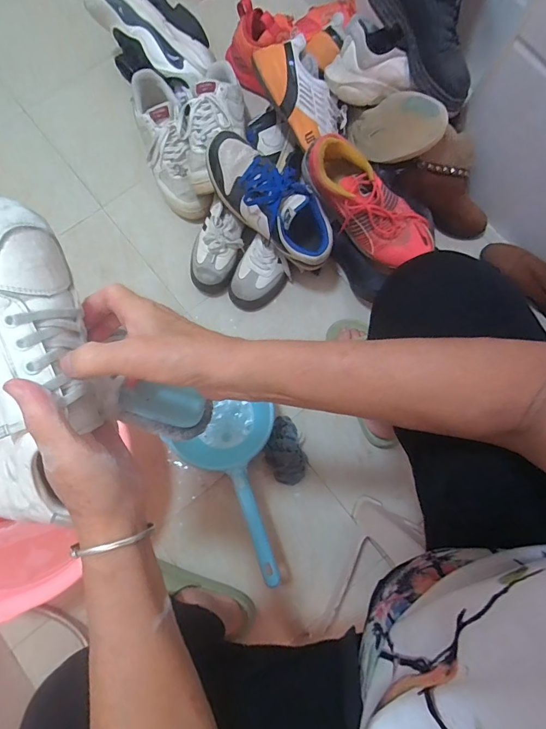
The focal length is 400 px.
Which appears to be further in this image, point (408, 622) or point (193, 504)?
point (193, 504)

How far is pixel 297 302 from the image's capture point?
31.83 inches

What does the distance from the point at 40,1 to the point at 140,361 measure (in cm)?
130.6

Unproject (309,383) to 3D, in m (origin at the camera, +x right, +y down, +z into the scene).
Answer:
(0.024, 0.012, 0.260)

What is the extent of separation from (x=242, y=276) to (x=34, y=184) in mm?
513

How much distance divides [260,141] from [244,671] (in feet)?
2.99

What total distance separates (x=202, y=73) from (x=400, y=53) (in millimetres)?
404

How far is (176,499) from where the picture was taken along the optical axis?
741 mm

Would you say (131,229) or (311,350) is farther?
(131,229)

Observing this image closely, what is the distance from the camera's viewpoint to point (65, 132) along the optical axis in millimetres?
886

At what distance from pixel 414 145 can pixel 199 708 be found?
31.48 inches

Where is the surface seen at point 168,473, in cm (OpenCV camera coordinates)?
(-19.6, 20.5, 74.3)

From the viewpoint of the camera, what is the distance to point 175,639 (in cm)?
26.3

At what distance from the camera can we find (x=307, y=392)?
26.3cm

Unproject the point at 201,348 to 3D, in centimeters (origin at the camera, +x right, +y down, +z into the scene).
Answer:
(-4.5, -1.0, 25.1)

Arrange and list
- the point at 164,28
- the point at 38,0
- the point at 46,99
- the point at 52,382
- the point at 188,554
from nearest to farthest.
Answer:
the point at 52,382 < the point at 188,554 < the point at 164,28 < the point at 46,99 < the point at 38,0

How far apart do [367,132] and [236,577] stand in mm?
867

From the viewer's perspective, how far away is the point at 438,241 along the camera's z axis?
861mm

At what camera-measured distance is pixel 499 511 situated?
35.9cm

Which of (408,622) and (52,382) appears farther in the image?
(408,622)

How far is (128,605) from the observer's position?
9.77 inches

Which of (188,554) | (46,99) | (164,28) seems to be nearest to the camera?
(188,554)

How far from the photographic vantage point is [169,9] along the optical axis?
86.9 centimetres
